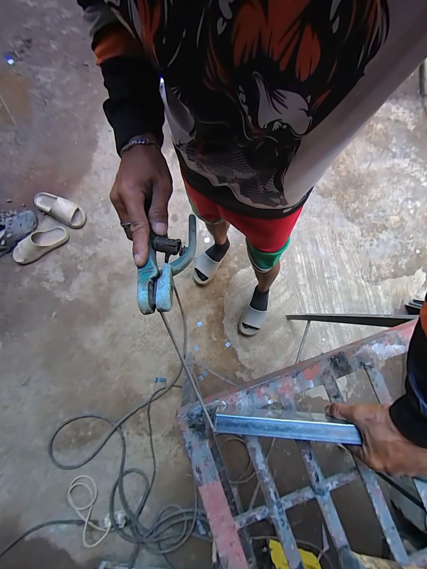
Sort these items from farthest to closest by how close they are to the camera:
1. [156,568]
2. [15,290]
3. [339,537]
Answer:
[15,290], [156,568], [339,537]

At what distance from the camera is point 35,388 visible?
1.220 metres

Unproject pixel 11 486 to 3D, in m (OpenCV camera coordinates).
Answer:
(-0.917, 0.918, 1.138)

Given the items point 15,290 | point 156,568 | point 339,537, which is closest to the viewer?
point 339,537

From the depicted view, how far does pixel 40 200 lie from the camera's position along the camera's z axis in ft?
4.610

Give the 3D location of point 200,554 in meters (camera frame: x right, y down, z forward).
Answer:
(-0.058, 1.193, 1.107)

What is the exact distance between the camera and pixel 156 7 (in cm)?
19.2

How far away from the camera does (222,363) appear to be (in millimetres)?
1267

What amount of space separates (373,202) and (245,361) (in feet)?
3.742

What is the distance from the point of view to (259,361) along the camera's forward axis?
1.277 m

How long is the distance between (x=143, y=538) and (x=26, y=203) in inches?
70.95

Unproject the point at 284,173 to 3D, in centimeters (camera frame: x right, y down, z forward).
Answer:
(10.4, -16.2, 36.5)

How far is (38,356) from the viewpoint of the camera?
4.134 feet

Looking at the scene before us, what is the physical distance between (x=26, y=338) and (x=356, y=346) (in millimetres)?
1499

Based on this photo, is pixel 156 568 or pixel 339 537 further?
pixel 156 568

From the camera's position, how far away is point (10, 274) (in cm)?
135.2

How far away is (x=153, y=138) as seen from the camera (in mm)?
326

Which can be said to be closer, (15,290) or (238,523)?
(238,523)

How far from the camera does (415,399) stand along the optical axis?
0.296 meters

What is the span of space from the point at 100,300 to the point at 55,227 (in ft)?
1.673

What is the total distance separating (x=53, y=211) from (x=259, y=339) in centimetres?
130.2

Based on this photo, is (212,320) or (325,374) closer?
(325,374)

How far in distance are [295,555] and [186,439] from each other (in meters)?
0.243
